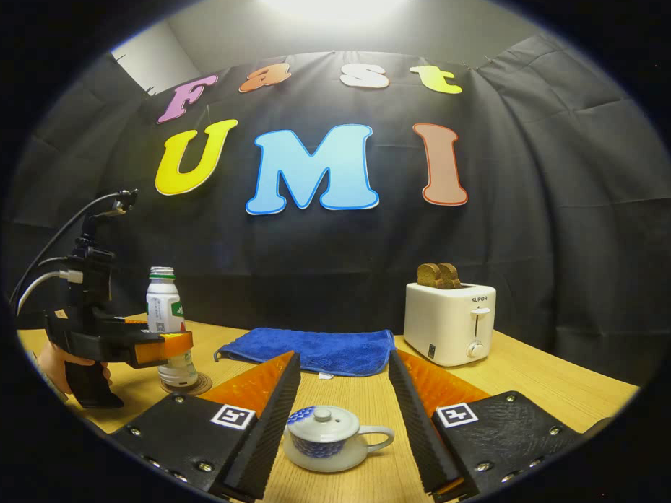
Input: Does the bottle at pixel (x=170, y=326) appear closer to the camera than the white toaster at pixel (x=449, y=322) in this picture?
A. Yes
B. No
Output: A.
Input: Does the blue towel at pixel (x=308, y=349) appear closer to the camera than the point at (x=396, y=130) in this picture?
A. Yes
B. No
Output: A.
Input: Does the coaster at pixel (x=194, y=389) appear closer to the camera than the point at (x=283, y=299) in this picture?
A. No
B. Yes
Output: B.
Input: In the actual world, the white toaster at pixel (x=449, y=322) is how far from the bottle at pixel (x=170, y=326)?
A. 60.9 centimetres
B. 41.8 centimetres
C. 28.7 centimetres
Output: B.
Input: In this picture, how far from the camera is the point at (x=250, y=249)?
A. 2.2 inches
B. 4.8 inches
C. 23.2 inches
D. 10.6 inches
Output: C.
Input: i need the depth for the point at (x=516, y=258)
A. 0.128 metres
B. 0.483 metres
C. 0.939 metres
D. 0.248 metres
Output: B.
